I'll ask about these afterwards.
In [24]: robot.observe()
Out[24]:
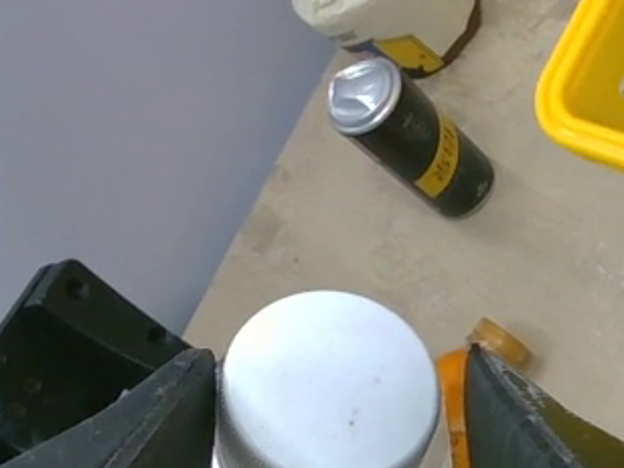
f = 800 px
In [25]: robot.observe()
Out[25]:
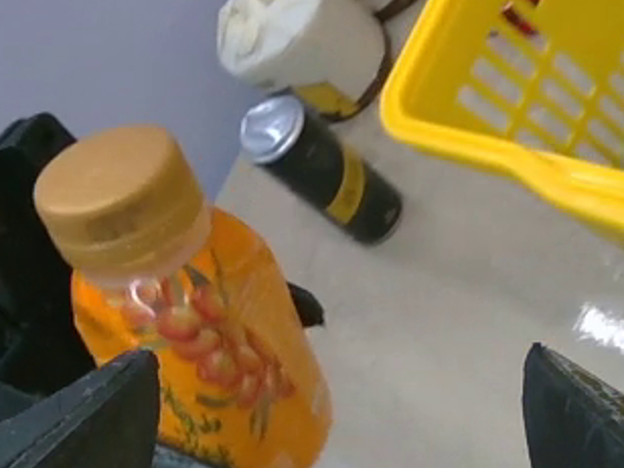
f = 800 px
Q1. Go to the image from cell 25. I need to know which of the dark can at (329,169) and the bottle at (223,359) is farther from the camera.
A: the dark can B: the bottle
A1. A

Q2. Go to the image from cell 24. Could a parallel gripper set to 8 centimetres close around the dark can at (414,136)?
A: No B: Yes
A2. B

